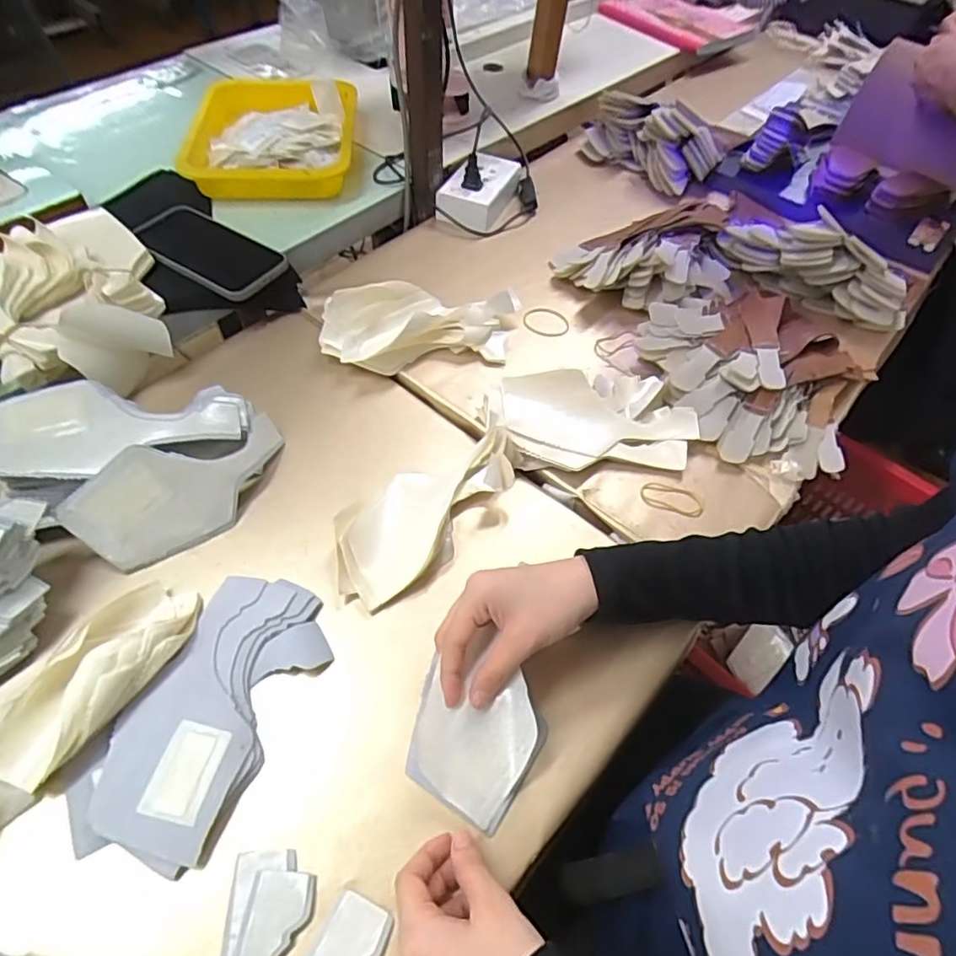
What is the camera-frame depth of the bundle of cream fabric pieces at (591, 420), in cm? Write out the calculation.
Opposite edges: (487, 420), (698, 420)
Actual size across the view ≈ 19.8 cm
Size in the image = 698 - 487 = 211 px
Focal length ≈ 600 px
Distance = focal length · actual size / size in the image = 600 · 19.8 / 211 = 56.3 cm
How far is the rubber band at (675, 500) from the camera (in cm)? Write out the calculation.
Opposite edges: (639, 491), (704, 508)
Actual size across the view ≈ 5.9 cm
Size in the image = √((704 - 639)² + (508 - 491)²) = 67 px
Distance = focal length · actual size / size in the image = 600 · 5.9 / 67 = 52.8 cm
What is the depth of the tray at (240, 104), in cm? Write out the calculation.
Opposite edges: (181, 144), (355, 143)
Actual size across the view ≈ 21.8 cm
Size in the image = √((355 - 181)² + (144 - 143)²) = 174 px
Distance = focal length · actual size / size in the image = 600 · 21.8 / 174 = 75.2 cm
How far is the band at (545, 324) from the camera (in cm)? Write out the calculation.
Opposite edges: (521, 318), (569, 326)
Actual size across the view ≈ 5.3 cm
Size in the image = √((569 - 521)² + (326 - 318)²) = 49 px
Distance = focal length · actual size / size in the image = 600 · 5.3 / 49 = 64.9 cm
